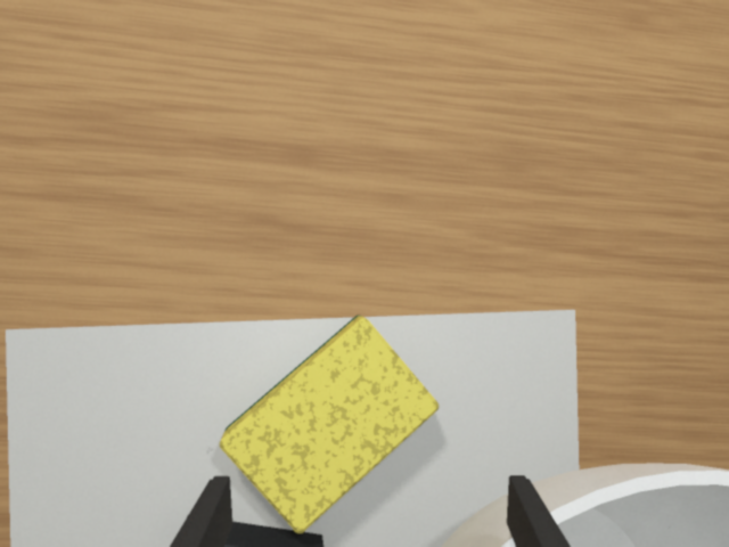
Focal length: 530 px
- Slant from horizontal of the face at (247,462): 1°
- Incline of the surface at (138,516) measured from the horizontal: 0°
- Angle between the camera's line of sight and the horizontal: 82°
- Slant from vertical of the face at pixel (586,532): 90°
